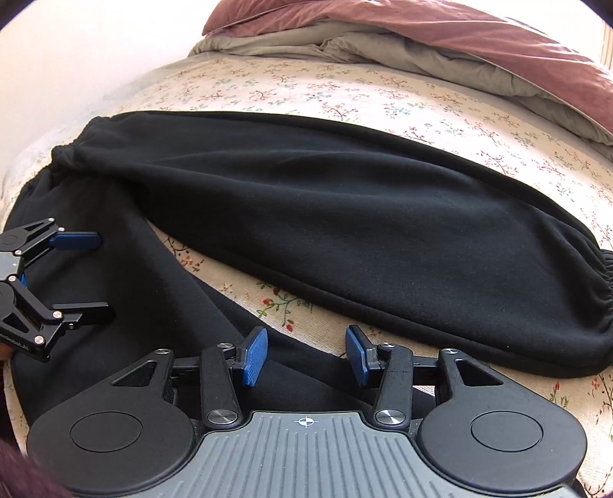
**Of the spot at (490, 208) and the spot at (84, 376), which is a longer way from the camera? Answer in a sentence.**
The spot at (490, 208) is the farther one.

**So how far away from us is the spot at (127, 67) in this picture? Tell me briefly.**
Roughly 40.4 inches from the viewpoint.

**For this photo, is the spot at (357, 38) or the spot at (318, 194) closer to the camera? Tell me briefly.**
Should be the spot at (318, 194).

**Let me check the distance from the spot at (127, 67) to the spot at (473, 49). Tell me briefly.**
Approximately 62.3 inches.

